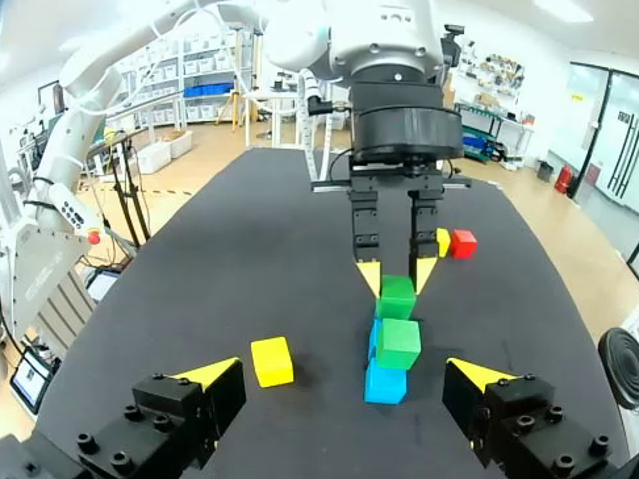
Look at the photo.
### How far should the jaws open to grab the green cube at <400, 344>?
approximately 3.4 centimetres

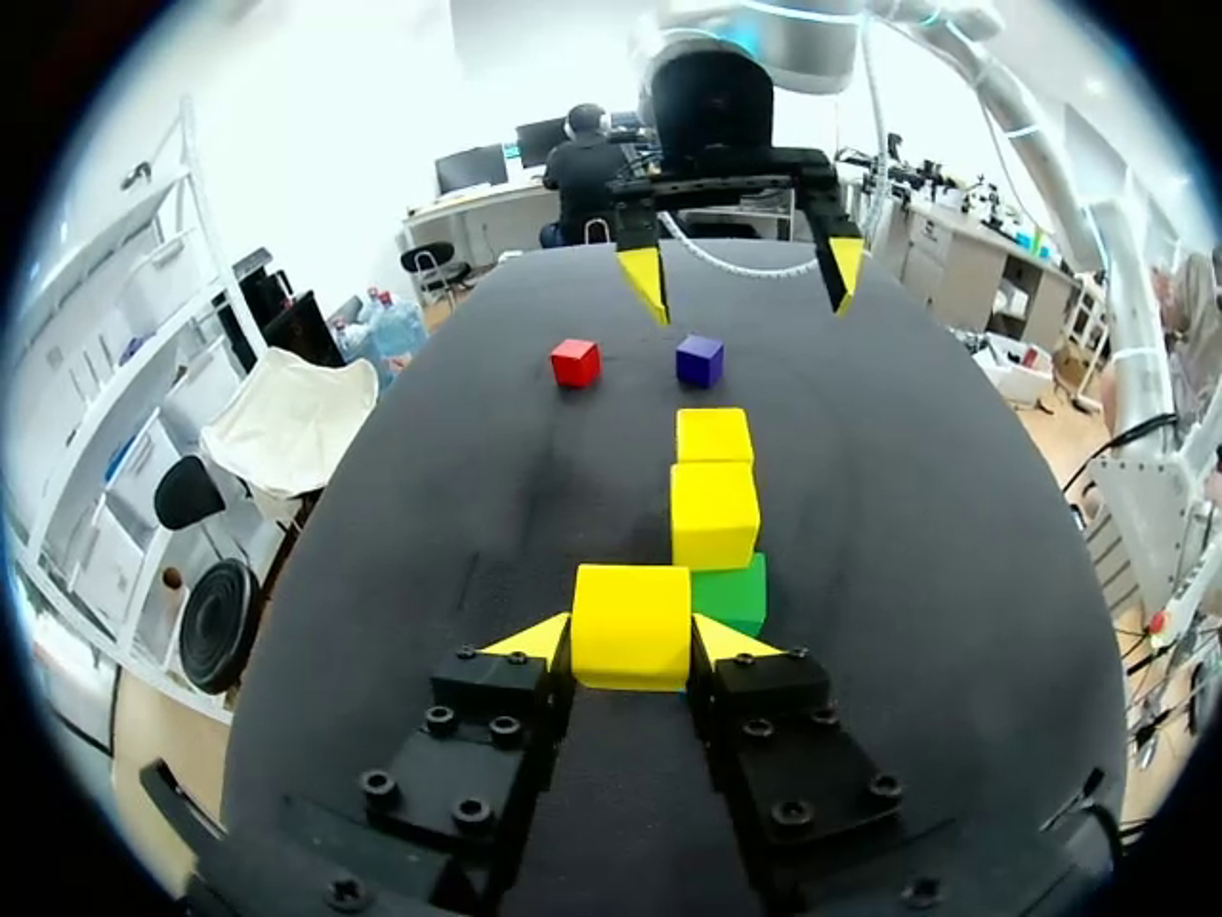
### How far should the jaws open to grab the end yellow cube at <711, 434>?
approximately 3.0 centimetres

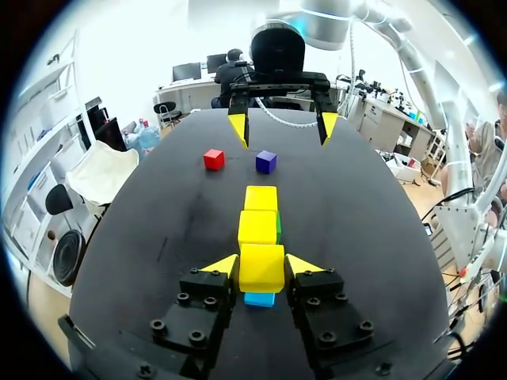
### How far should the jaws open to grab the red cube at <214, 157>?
approximately 4.2 centimetres

